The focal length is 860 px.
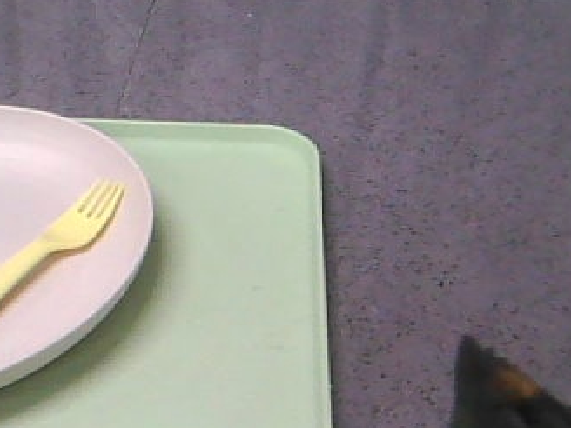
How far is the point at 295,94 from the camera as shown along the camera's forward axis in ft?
1.910

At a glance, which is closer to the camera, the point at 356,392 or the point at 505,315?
the point at 356,392

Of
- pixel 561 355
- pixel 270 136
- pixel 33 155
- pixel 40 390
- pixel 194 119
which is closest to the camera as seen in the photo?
pixel 40 390

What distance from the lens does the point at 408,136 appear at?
542 millimetres

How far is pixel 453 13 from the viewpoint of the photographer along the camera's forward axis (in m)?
0.700

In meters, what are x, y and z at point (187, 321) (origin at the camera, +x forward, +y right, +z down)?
(0.395, -0.045, 0.050)

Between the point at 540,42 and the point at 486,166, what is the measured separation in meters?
0.186

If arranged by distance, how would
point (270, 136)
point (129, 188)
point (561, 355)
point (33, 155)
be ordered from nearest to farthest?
point (561, 355), point (129, 188), point (33, 155), point (270, 136)

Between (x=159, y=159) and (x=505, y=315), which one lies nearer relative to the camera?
(x=505, y=315)

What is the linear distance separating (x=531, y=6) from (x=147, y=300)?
45.4 centimetres

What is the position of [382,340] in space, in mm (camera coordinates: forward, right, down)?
(396, 43, 57)

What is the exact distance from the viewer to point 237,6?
706 millimetres

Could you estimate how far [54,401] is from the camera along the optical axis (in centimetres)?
35.3

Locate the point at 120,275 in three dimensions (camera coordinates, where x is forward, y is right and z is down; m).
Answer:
(0.398, -0.077, 0.029)

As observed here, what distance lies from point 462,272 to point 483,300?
0.069ft

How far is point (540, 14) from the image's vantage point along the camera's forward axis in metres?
0.700

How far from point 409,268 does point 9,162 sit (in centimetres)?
23.1

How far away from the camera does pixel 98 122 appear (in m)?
0.522

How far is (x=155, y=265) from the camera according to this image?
1.396 ft

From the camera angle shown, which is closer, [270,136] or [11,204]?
[11,204]

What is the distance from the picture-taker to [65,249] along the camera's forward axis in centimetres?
42.7

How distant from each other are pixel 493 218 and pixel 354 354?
0.133 metres

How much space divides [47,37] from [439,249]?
364 millimetres
